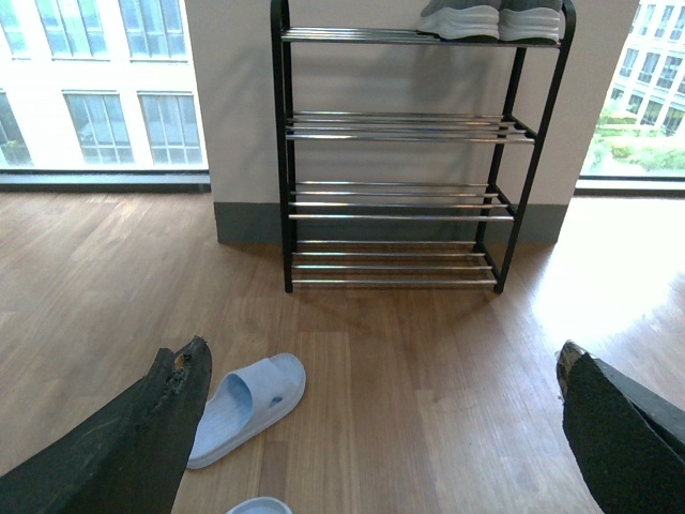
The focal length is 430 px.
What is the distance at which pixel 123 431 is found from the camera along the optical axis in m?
0.068

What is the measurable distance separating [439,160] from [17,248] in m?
1.129

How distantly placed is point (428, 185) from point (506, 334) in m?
0.460

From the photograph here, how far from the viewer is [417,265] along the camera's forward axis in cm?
108.3

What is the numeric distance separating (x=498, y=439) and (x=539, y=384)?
152 mm

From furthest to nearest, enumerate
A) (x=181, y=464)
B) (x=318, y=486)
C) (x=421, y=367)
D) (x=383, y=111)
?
(x=383, y=111)
(x=421, y=367)
(x=318, y=486)
(x=181, y=464)

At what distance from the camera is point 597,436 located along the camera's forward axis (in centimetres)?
8.3

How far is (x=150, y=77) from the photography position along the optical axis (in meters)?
1.422

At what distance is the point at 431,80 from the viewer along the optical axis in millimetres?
976

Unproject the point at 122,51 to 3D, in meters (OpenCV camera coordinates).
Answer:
(-0.714, -0.686, 1.375)

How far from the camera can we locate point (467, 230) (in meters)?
1.213

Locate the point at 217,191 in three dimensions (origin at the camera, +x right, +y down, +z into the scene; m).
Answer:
(-0.324, -0.187, 1.111)

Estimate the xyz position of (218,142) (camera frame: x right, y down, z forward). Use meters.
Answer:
(-0.301, -0.292, 1.038)

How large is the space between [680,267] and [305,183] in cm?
99.9

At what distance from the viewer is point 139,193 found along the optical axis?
1421 mm

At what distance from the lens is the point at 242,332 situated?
0.850 metres

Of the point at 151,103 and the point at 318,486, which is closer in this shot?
the point at 318,486

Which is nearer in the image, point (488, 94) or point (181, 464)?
point (181, 464)

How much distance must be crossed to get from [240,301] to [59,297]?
0.405m

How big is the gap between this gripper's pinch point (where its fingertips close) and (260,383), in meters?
0.621

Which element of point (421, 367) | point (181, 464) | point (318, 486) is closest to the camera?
point (181, 464)

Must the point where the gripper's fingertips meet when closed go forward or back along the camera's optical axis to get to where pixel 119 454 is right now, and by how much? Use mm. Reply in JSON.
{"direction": "back", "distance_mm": 36}

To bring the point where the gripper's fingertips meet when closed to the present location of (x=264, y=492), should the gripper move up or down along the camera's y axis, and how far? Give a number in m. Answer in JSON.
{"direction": "down", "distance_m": 0.297}

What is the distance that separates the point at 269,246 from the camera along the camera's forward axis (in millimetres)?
1144

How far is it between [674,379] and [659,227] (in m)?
0.716

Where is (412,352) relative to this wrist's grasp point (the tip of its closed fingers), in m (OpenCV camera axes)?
(0.126, 0.150, 0.716)

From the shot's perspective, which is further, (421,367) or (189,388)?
(421,367)
